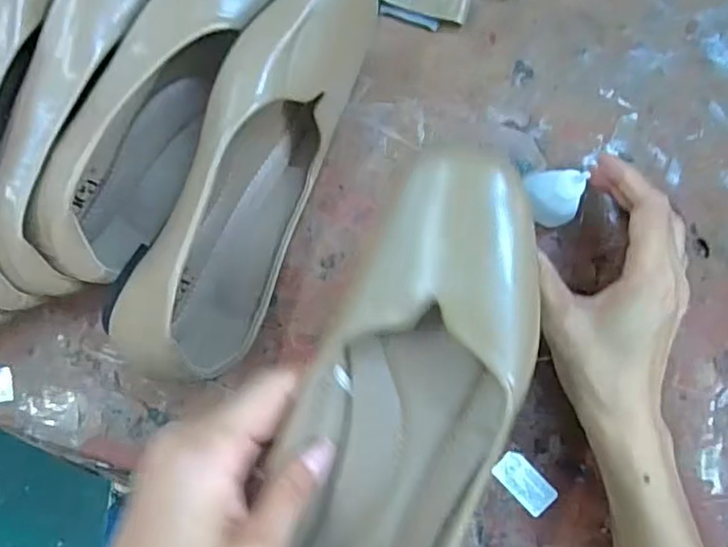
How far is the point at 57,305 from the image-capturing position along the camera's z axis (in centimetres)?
36.9

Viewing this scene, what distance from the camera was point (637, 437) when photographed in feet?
0.980

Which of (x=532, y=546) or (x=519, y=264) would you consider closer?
(x=519, y=264)

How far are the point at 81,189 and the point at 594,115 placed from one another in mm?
307

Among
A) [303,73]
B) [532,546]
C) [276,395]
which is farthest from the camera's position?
[532,546]

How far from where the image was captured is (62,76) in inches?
12.03

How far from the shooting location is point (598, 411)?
0.993ft

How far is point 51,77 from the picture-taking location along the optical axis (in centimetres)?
30.4

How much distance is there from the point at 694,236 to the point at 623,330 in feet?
0.359

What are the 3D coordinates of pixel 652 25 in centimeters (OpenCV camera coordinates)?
(18.0, -15.3, 37.8)

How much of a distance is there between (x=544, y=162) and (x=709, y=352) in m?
0.153

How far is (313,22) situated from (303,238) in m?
0.123

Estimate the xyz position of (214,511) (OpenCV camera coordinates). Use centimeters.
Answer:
(-5.3, 8.5, 20.8)

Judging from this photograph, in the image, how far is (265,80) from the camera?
0.965ft

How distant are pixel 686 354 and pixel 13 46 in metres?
0.406

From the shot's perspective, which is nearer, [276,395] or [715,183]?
[276,395]

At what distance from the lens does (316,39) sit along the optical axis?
30.2 centimetres

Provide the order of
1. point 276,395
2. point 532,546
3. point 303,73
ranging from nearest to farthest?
1. point 276,395
2. point 303,73
3. point 532,546

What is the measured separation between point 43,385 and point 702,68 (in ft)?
1.482

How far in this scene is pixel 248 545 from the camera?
0.689ft

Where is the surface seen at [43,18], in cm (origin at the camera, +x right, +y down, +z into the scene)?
(-15.9, -12.6, 30.4)

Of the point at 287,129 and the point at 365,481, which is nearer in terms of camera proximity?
the point at 365,481

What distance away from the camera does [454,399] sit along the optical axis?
0.822ft
